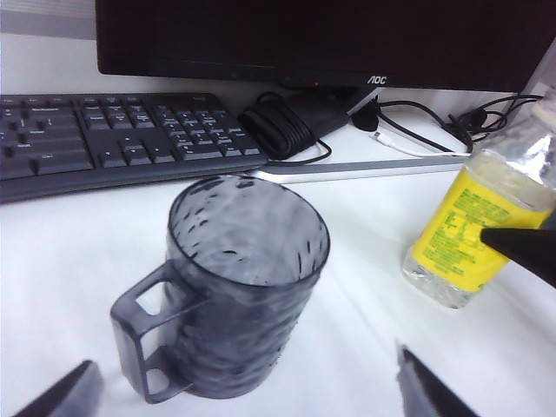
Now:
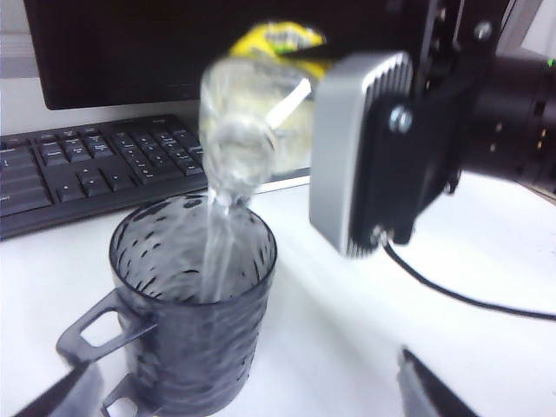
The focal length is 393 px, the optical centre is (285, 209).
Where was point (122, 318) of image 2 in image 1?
[173, 290]
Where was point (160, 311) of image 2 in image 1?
[214, 287]
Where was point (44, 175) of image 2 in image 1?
[86, 139]
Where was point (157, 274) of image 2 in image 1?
[199, 250]
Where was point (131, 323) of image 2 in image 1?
[186, 295]
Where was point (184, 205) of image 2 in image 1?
[237, 185]
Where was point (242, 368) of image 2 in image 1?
[276, 355]
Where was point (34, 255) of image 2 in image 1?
[71, 217]
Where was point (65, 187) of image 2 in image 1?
[107, 153]
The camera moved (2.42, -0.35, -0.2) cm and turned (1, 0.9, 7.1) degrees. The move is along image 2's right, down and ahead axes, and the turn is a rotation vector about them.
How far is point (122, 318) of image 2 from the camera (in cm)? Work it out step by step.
Same point in image 1: (173, 290)
Lens distortion: small
With the camera's turn undone = (173, 290) rotated by (-1, -0.9, -7.1) degrees = (177, 311)
Disparity in x = 177 - 122 = 55 px
Pixels from centre = 177 - 285 = -108 px
Depth = (focal length × move right - pixels from centre × move ahead) / disparity = (393 × 2.42 - (-108) × (-0.2)) / 55 = (951.06 - 21.6) / 55 = 929.46 / 55 = 16.9 cm
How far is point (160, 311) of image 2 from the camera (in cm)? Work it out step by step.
Same point in image 1: (214, 287)
Lens distortion: small
With the camera's turn undone = (214, 287) rotated by (-1, -0.9, -7.1) degrees = (218, 303)
Disparity in x = 218 - 160 = 58 px
Pixels from centre = 218 - 285 = -67 px
Depth = (focal length × move right - pixels from centre × move ahead) / disparity = (393 × 2.42 - (-67) × (-0.2)) / 58 = (951.06 - 13.4) / 58 = 937.66 / 58 = 16.2 cm
